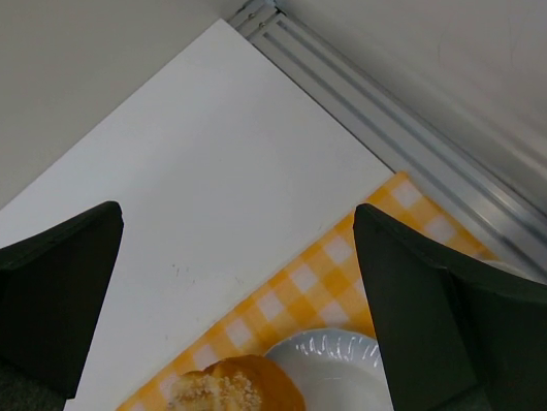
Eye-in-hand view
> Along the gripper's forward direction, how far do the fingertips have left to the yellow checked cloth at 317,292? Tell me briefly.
10.1 cm ahead.
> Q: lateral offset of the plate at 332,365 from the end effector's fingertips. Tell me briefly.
Probably 9.0 cm right.
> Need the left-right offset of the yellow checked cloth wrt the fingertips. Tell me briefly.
Around 8.0 cm right.
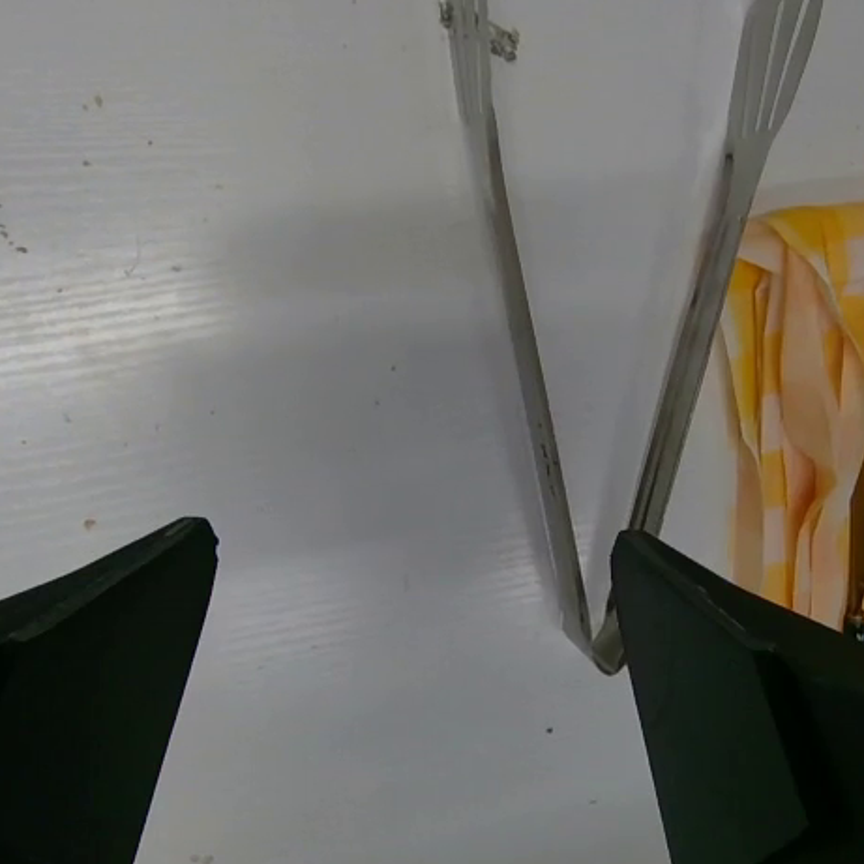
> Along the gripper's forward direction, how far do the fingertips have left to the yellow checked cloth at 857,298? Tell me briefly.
15.0 cm ahead.
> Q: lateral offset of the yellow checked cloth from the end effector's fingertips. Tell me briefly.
Probably 17.0 cm right.
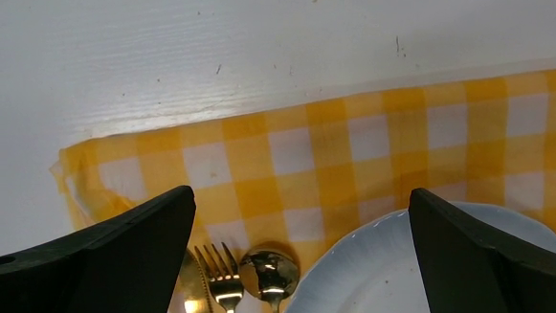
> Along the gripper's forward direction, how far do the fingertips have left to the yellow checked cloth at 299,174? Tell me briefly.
5.2 cm ahead.
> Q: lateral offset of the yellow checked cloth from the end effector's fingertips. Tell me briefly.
Probably 0.4 cm left.
